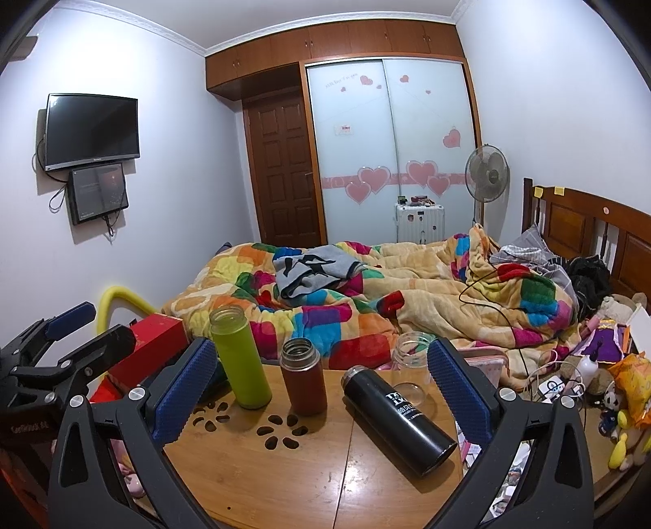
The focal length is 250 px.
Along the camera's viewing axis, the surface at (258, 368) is 37.3 cm out.
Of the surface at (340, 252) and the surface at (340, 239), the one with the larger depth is the surface at (340, 239).
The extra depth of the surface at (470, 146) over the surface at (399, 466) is 154.3 cm.
